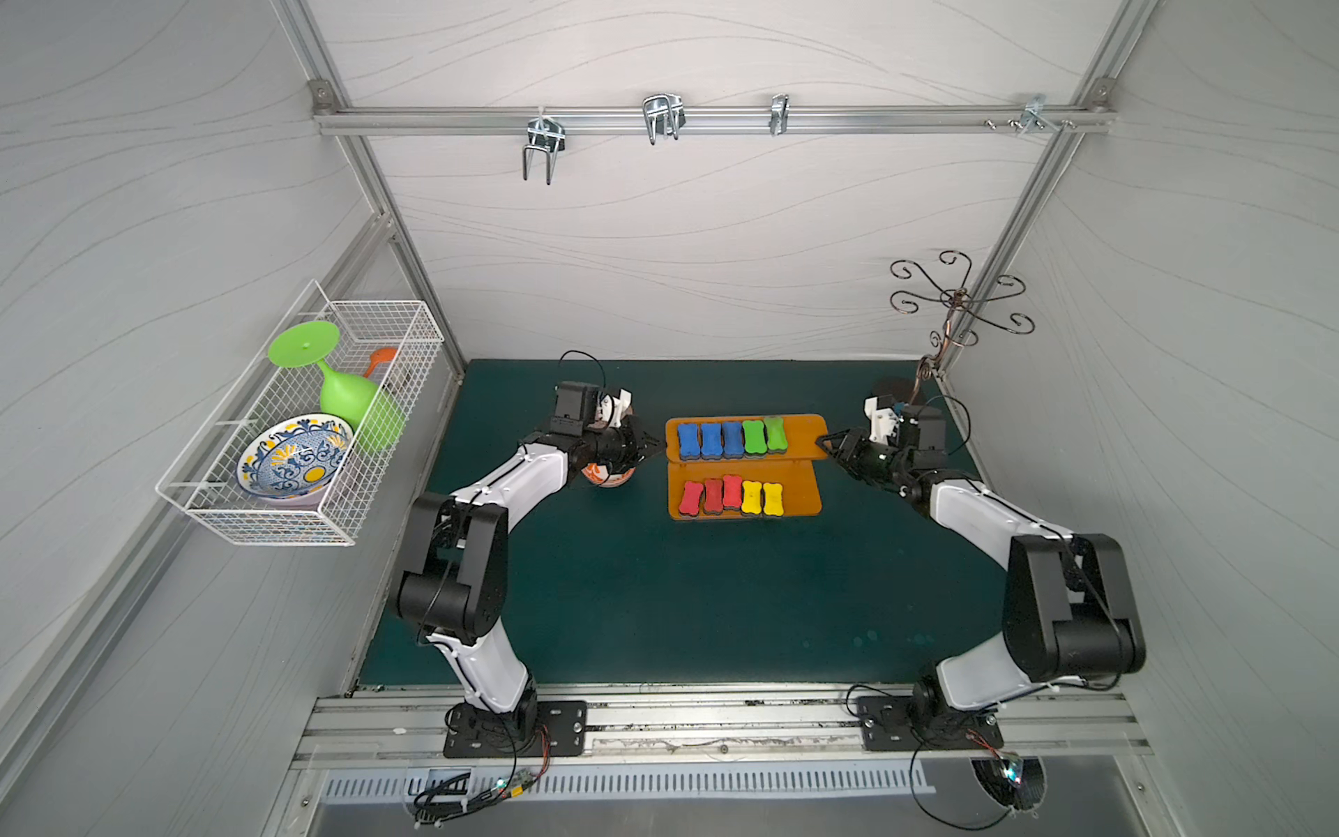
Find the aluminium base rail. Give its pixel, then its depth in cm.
(624, 729), 76.7 cm
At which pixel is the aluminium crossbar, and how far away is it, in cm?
(1019, 120), 79.4 cm
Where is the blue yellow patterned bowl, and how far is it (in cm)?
(299, 457), 64.0 cm
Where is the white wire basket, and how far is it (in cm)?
(319, 431), 64.0 cm
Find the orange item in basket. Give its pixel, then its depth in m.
(379, 356), 0.783 m
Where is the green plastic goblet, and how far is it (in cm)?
(307, 344), 59.2 cm
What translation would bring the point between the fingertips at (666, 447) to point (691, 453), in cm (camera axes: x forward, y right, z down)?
-2.8, 4.4, 0.8
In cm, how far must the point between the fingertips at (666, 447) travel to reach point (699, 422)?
7.5
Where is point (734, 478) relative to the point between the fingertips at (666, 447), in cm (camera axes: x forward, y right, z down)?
10.4, 13.2, 6.8
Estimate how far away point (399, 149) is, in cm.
88.1
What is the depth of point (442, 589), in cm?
48.2
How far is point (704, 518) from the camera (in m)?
0.973
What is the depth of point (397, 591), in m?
0.488
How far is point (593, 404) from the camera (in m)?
0.778
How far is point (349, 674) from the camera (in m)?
0.851
